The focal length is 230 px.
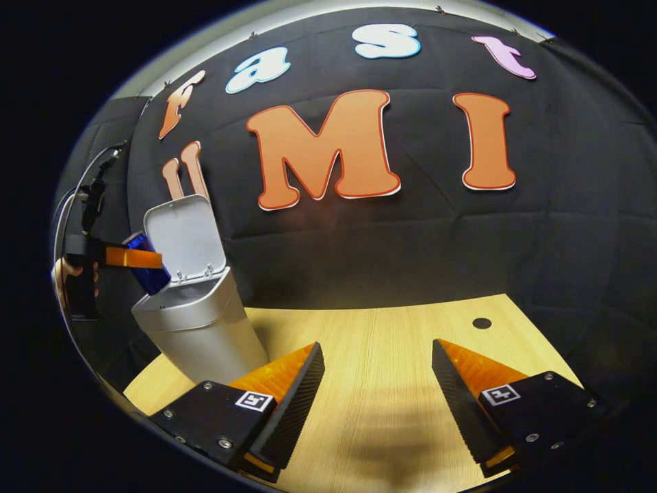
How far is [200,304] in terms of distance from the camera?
0.892ft

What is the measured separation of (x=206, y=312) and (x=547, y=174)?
0.771 m

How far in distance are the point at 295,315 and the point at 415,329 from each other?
35.9 cm

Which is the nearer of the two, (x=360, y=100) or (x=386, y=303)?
(x=360, y=100)

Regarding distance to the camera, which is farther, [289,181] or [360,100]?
[289,181]

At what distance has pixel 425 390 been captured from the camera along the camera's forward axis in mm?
311

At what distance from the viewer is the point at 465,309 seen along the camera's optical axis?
49.6 cm

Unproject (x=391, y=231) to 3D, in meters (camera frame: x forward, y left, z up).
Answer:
(0.475, -0.141, 0.038)

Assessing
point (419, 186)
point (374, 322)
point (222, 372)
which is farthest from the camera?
point (374, 322)

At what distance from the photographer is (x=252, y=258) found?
600 mm

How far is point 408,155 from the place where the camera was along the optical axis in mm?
391

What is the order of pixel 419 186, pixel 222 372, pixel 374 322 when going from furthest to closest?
pixel 374 322 → pixel 419 186 → pixel 222 372

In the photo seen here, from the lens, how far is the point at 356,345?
0.486 m

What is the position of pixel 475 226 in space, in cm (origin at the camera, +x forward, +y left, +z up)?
(42.0, -33.3, 5.6)

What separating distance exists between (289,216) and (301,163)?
0.143 m

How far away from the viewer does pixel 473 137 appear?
331 mm

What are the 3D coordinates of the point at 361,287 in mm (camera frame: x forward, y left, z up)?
(565, -84, -124)

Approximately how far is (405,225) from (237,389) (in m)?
0.461

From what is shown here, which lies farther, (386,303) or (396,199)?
(386,303)

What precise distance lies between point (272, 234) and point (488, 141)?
0.566 m

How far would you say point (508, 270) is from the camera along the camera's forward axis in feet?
1.453

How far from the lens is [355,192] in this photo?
1.467 feet

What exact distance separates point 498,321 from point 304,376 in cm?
56.9
